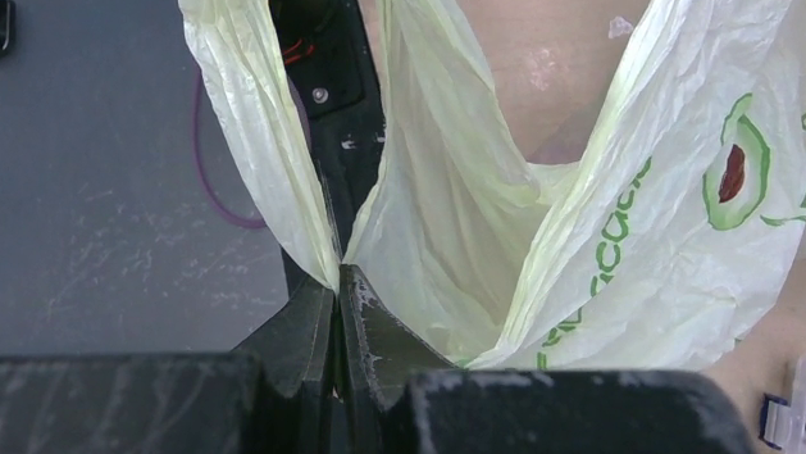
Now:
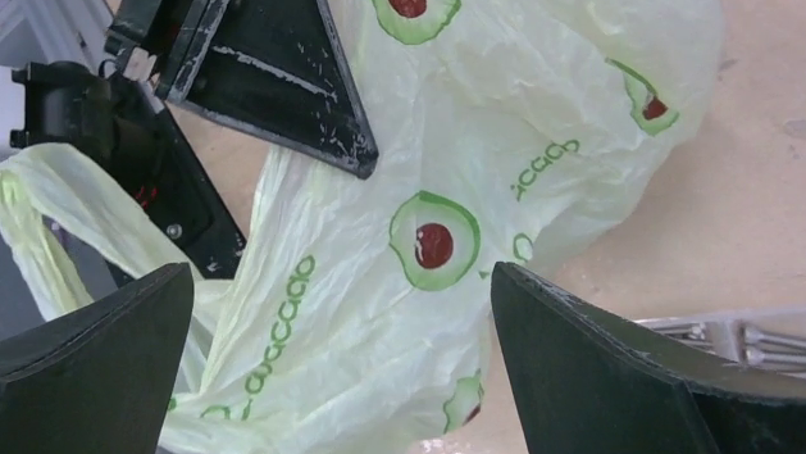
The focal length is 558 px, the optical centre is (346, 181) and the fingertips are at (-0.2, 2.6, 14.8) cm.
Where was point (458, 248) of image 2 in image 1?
[748, 183]
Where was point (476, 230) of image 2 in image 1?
[765, 165]
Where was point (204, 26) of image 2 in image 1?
out of view
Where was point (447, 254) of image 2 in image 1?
[738, 188]
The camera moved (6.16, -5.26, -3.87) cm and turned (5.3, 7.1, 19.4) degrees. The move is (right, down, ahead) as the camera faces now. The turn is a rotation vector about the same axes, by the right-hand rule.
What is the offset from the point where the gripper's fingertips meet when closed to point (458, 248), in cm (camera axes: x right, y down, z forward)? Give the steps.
Match in image 1: (748, 183)
Lens distortion: small
Without the rotation = (748, 183) rotated by (-5.3, -7.1, -19.4) degrees = (639, 119)
Shift in x = 639 - 458 = 181 px
Pixels from centre = 639 - 346 = 293 px
Depth = (focal length * move right - pixels from centre * move ahead) / shift = (558 * 6.16 - 293 * (-3.87)) / 181 = (3437.28 - (-1133.91)) / 181 = 4571.19 / 181 = 25.3 cm
Right of the camera = (x - centre x) * depth / focal length = (458 - 346) * 25.3 / 558 = 5.1 cm
Down from the camera = (y - centre y) * depth / focal length = (248 - 181) * 25.3 / 558 = 3.0 cm
From the fingertips = (right, down, depth) - fingertips = (5.1, 3.0, 25.3) - (-0.2, 2.6, 14.8) = (5.3, 0.4, 10.5) cm
Between the fingers? no
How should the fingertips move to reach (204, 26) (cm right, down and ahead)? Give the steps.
Match in image 1: out of view, so can't triangulate
Depth ~ 17.4 cm
Right of the camera = (x - centre x) * depth / focal length = (204 - 346) * 17.4 / 558 = -4.4 cm
Down from the camera = (y - centre y) * depth / focal length = (26 - 181) * 17.4 / 558 = -4.8 cm
From the fingertips = (right, down, depth) - fingertips = (-4.4, -4.8, 17.4) - (-0.2, 2.6, 14.8) = (-4.2, -7.4, 2.6) cm
Between the fingers? no
